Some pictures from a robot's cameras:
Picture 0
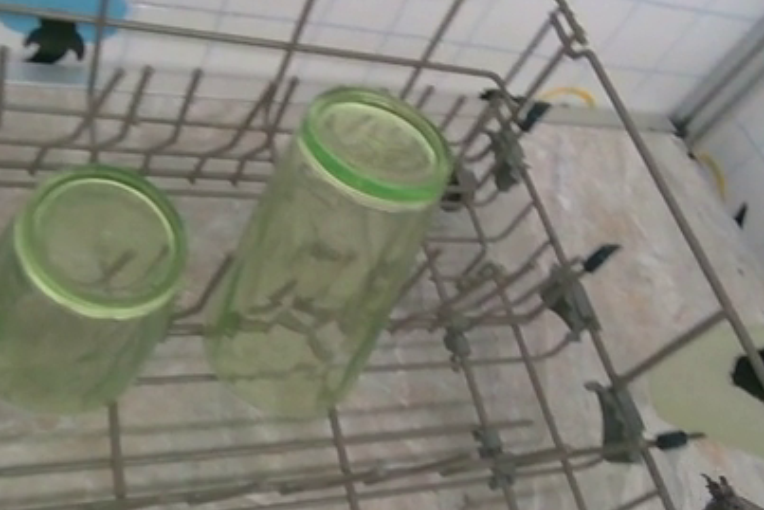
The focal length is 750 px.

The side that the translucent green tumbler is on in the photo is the left.
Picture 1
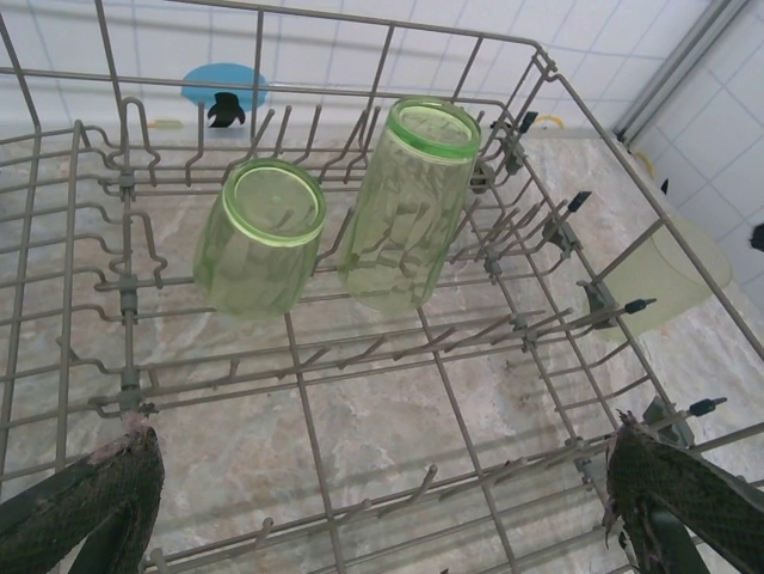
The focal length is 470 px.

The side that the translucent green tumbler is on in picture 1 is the left.
